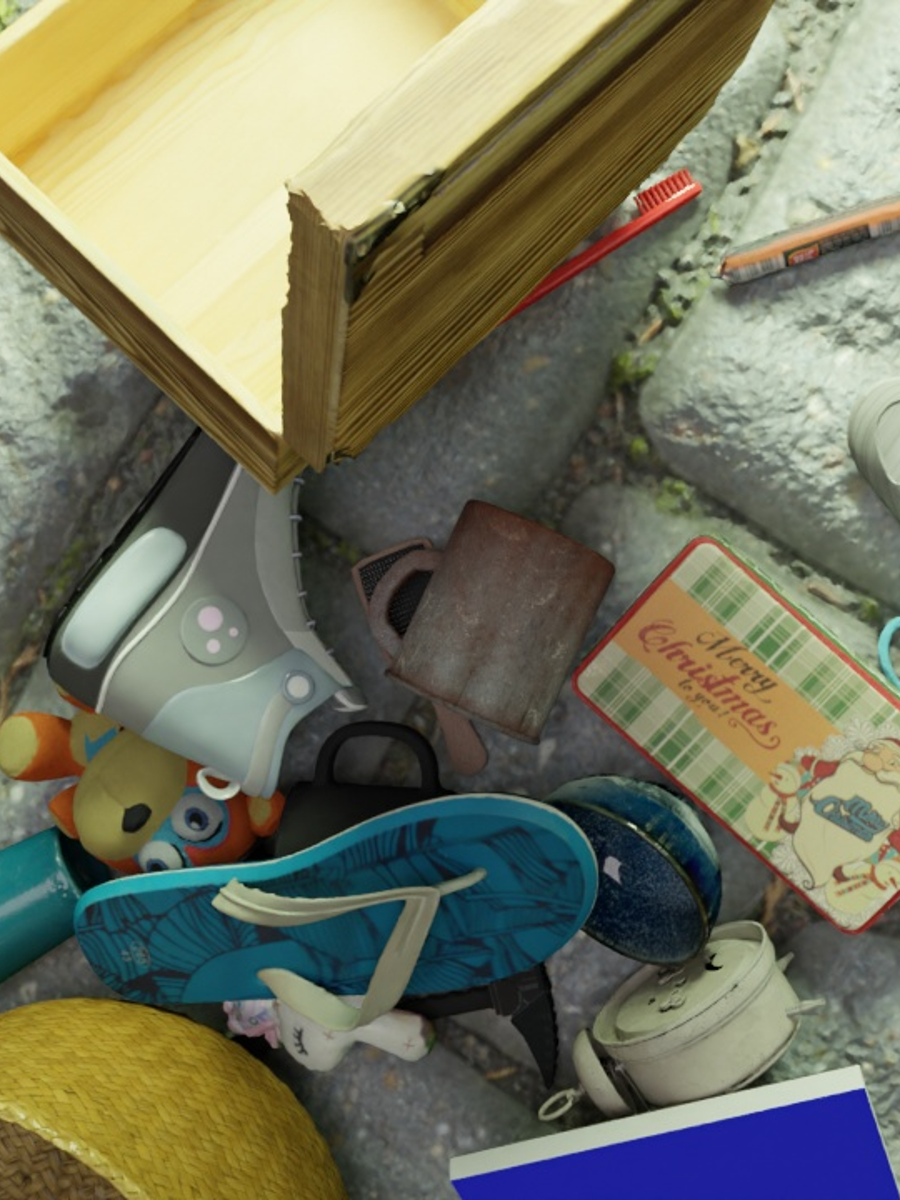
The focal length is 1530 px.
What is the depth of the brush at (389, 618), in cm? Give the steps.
Edge pixels: (405, 540), (459, 774)
Actual size across the line of sight ≈ 13.4 cm
Size in pixels = √((459 − 405)² + (774 − 540)²) = 240 px
Depth = focal length × actual size ÷ size in pixels = 1530 × 13.4 ÷ 240 = 85.4 cm
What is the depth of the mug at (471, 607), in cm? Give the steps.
Edge pixels: (361, 565), (575, 663)
Actual size across the line of sight ≈ 12.5 cm
Size in pixels = √((575 − 361)² + (663 − 565)²) = 235 px
Depth = focal length × actual size ÷ size in pixels = 1530 × 12.5 ÷ 235 = 81.4 cm
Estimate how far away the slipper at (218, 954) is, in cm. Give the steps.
Edge pixels: (102, 981), (596, 859)
Actual size across the line of sight ≈ 25.8 cm
Size in pixels = √((596 − 102)² + (981 − 859)²) = 509 px
Depth = focal length × actual size ÷ size in pixels = 1530 × 25.8 ÷ 509 = 77.6 cm
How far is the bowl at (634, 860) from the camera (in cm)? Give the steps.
Edge pixels: (638, 780), (638, 962)
Actual size across the line of sight ≈ 9.6 cm
Size in pixels = 962 − 780 = 182 px
Depth = focal length × actual size ÷ size in pixels = 1530 × 9.6 ÷ 182 = 80.7 cm
